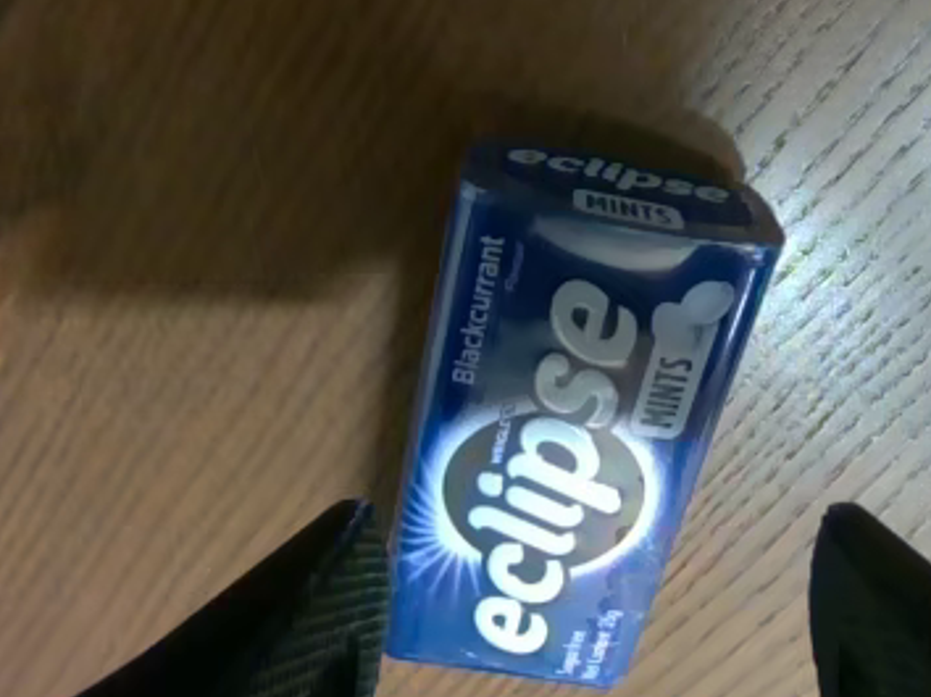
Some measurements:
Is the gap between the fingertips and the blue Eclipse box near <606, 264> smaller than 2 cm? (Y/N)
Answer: N
